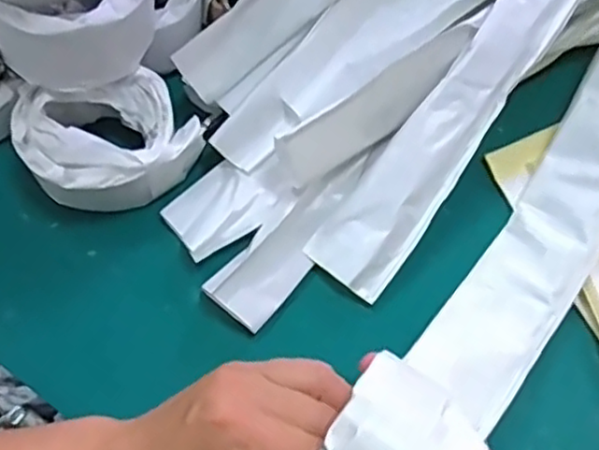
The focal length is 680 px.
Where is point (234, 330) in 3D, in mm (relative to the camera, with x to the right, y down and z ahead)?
(-40, 64, 413)

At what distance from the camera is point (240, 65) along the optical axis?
1.446ft

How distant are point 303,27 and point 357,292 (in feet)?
0.549

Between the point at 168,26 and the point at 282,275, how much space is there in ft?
0.584

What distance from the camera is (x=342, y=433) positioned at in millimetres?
266

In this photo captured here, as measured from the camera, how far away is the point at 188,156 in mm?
433

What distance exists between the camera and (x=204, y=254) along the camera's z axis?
1.357 ft

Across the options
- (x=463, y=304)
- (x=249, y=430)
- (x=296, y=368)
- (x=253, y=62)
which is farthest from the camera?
(x=253, y=62)

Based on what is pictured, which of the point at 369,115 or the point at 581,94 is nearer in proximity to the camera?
the point at 369,115

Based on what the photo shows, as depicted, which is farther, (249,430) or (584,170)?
(584,170)

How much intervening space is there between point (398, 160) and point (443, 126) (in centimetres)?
3.5

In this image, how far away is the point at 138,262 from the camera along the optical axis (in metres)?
0.430

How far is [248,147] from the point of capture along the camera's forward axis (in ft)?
1.433

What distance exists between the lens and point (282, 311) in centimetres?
41.5

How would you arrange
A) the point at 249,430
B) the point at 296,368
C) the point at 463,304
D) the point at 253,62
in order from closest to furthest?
the point at 249,430
the point at 296,368
the point at 463,304
the point at 253,62

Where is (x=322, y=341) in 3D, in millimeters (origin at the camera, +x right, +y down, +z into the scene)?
(14, 70, 410)

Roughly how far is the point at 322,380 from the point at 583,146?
247 mm

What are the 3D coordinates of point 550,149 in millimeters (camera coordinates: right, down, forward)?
(165, -50, 452)

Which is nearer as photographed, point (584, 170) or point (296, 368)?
point (296, 368)

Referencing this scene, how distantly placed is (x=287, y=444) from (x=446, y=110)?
0.768 ft

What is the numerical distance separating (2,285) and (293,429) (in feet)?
0.759

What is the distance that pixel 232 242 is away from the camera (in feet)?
1.381

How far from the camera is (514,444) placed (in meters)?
0.390
